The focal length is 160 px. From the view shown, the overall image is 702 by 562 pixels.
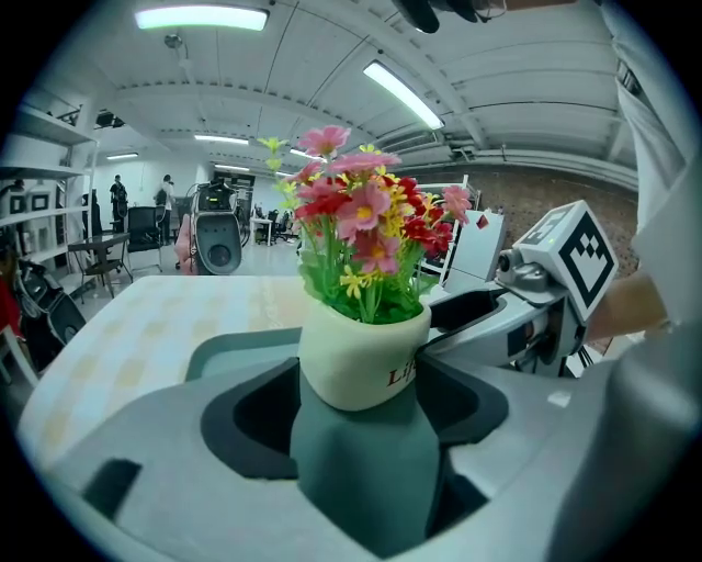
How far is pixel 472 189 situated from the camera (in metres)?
2.05

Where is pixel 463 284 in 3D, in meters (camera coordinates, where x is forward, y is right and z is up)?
(2.066, 1.495, -0.084)

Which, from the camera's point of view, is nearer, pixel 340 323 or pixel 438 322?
pixel 340 323

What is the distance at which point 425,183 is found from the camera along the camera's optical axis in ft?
10.10

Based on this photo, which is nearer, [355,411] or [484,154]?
[355,411]

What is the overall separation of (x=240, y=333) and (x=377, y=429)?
16.0 centimetres

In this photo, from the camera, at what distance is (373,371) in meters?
0.10

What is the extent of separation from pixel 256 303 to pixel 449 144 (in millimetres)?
3454

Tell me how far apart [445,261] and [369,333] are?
2.52 meters

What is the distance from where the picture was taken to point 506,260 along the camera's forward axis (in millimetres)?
145

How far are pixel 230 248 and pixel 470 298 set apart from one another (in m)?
1.40

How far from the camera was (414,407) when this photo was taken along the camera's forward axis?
12.2cm

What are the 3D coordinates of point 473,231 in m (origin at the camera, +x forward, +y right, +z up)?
(1.910, 1.578, 0.642)

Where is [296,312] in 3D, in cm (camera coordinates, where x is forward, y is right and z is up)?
(25.2, -9.3, -5.3)

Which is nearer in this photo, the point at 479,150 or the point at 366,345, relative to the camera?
the point at 366,345

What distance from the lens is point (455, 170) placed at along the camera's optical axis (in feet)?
8.25

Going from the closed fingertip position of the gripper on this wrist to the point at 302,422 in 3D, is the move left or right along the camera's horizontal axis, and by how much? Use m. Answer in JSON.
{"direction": "left", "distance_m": 0.047}

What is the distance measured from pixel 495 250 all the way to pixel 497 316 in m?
2.35

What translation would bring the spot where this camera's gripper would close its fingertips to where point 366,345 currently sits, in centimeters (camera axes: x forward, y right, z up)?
(-1.3, -0.1, 1.3)

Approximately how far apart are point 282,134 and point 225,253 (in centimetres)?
389.9

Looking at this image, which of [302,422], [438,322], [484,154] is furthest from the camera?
[484,154]

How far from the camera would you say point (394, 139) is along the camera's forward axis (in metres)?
2.69

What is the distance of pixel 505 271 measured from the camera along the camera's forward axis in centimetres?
14.9

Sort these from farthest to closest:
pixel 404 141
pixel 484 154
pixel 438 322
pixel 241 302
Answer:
1. pixel 404 141
2. pixel 484 154
3. pixel 241 302
4. pixel 438 322

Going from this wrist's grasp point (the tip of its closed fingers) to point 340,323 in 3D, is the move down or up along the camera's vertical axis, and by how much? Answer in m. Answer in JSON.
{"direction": "up", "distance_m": 0.025}

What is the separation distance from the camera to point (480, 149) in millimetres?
1908

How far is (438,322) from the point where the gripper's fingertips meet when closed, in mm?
120
